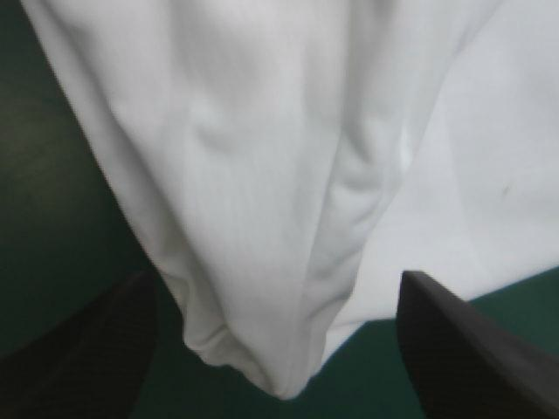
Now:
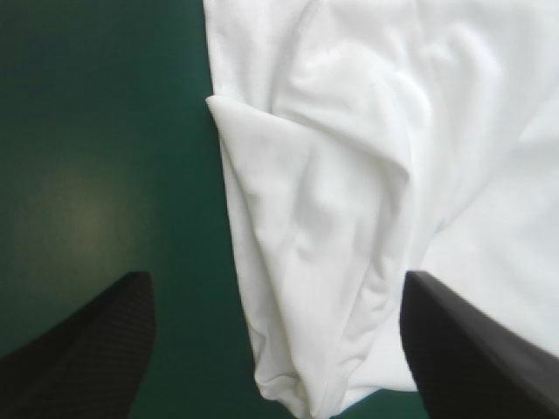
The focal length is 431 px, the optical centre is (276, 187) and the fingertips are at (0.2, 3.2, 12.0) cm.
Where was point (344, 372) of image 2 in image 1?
[319, 326]
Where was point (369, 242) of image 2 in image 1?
[337, 94]
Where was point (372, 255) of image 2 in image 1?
[344, 119]
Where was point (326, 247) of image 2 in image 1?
[252, 117]
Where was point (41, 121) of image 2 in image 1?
out of view
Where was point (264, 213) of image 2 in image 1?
[114, 64]
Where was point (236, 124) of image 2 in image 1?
out of view
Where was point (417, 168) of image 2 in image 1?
out of view
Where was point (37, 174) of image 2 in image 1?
out of view
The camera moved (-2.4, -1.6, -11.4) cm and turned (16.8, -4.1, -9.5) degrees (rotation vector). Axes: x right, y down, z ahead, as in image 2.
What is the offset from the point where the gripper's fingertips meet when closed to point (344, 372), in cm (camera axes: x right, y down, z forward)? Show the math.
Match in image 1: (319, 326)
Lens distortion: small
Corrected for the turn = (319, 326) rotated by (-16.8, 4.1, 9.5) degrees = (321, 496)
Parallax in y = 496 − 372 = 124 px
Pixels from centre = 496 − 187 = 309 px
Depth = (focal length × move down − pixels from centre × move ahead) / parallax = (431 × (-1.6) − 309 × (-11.4)) / 124 = (-689.6 − (-3522.6)) / 124 = 2833 / 124 = 22.8 cm
Right of the camera = (x − centre x) × depth / focal length = (344 − 276) × 22.8 / 431 = 3.6 cm
Down from the camera = (y − centre y) × depth / focal length = (372 − 187) × 22.8 / 431 = 9.8 cm
From the fingertips = (right, down, depth) − fingertips = (3.6, 9.8, 22.8) − (0.2, 3.2, 12.0) = (3.4, 6.6, 10.8) cm
Between the fingers? no
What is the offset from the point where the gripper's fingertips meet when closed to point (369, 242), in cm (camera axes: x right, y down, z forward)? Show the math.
Match in image 1: (337, 94)
Lens distortion: small
Corrected for the turn = (337, 94) rotated by (-16.8, 4.1, 9.5) degrees = (372, 235)
Parallax in y = 235 − 242 = -7 px, too small to triangulate
Depth ≈ 24.3 cm
Right of the camera = (x − centre x) × depth / focal length = (369 − 276) × 24.3 / 431 = 5.2 cm
Down from the camera = (y − centre y) × depth / focal length = (242 − 187) × 24.3 / 431 = 3.1 cm
From the fingertips = (right, down, depth) − fingertips = (5.2, 3.1, 24.3) − (0.2, 3.2, 12.0) = (5.0, -0.1, 12.3) cm
Between the fingers? no
